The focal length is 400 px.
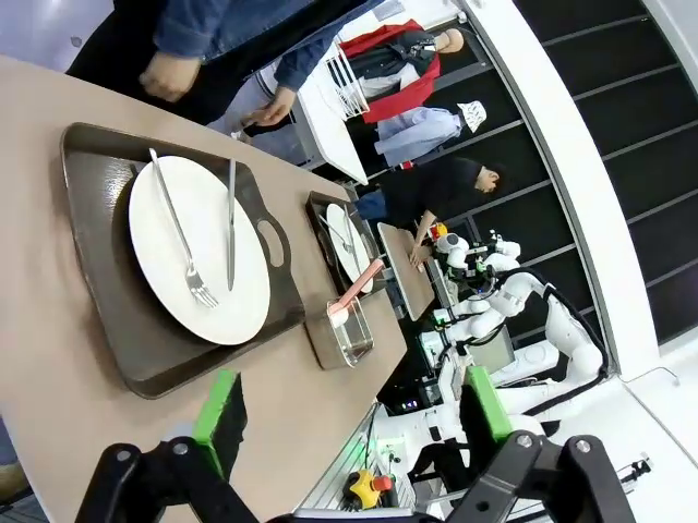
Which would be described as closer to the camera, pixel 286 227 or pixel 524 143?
pixel 286 227

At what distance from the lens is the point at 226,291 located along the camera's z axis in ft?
1.642

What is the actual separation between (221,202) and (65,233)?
0.871 feet

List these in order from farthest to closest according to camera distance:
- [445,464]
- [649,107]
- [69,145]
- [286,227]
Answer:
1. [649,107]
2. [445,464]
3. [286,227]
4. [69,145]

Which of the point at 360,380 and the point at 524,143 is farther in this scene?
the point at 524,143

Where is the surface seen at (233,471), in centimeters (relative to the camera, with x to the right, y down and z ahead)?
(-13.0, 23.2, 39.7)

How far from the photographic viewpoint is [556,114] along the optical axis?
154.08 inches

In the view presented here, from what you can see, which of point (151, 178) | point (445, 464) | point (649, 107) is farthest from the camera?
point (649, 107)

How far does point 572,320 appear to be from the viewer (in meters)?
1.103

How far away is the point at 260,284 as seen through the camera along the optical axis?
0.567m

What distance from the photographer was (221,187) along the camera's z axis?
22.05 inches

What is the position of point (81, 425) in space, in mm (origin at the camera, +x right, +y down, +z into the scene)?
(-221, 131, 256)

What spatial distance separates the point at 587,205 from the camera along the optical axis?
12.956ft

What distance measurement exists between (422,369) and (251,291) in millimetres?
1869

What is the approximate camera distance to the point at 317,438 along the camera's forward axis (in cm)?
58.4

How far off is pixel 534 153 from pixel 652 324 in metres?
2.584

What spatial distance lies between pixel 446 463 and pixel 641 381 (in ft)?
10.197

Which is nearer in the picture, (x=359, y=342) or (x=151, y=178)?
(x=151, y=178)

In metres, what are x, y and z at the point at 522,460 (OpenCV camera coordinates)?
(0.048, 0.053, 0.092)

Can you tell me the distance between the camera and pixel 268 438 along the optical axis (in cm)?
48.1

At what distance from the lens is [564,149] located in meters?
3.948

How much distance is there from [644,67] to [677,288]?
9.083ft

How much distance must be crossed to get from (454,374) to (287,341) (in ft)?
7.171
